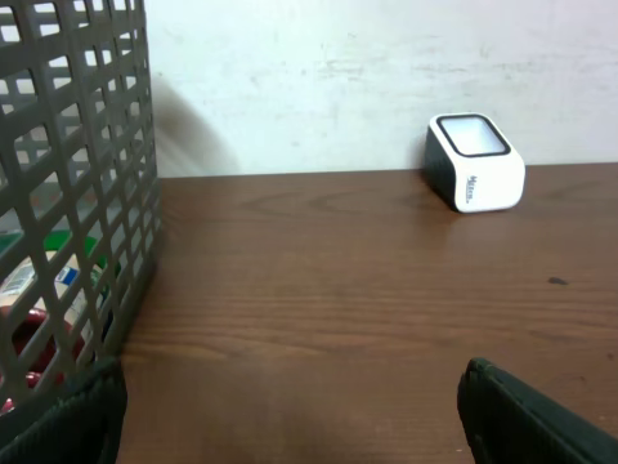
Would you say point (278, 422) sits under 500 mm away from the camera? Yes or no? Yes.
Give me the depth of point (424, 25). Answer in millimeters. It's roughly 536 mm from the lens.
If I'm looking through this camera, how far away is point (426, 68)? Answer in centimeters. That's 56.5 cm.
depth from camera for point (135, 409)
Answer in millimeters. Around 273 mm.
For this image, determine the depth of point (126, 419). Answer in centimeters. It's roughly 26.6 cm from the lens.
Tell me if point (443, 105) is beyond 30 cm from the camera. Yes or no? Yes.
